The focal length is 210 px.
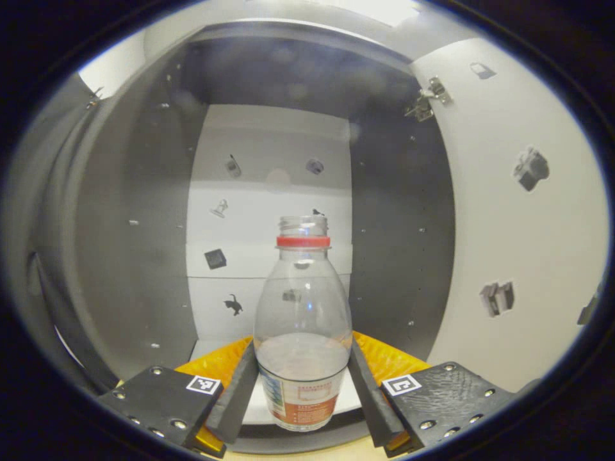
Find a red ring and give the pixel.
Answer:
(303, 242)

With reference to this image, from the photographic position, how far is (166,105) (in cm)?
17.3

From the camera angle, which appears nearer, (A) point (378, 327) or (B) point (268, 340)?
(B) point (268, 340)

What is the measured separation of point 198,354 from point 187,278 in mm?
190

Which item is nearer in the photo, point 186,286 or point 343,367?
point 343,367

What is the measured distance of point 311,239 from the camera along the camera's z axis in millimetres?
107

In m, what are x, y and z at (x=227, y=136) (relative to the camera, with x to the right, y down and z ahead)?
(-0.189, -0.257, 0.414)

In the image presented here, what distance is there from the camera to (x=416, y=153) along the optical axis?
277mm

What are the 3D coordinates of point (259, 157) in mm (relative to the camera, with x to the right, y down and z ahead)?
(-110, -193, 437)

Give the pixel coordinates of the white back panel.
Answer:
[268,223]

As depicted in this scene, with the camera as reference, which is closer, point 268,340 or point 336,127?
point 268,340

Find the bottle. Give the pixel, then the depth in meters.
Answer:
[302,333], 0.096 meters

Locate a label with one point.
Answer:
(305, 399)

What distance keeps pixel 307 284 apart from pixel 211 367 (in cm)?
8.2

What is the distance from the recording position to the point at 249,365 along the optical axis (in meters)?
0.10

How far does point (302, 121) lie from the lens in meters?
0.47

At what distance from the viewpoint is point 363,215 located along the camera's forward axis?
0.44 metres

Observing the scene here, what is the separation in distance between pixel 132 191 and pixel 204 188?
0.25 meters

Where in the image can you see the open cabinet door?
(509, 223)

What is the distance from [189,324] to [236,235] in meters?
0.24

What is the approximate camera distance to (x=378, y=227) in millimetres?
391

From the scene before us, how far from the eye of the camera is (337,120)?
49.6cm
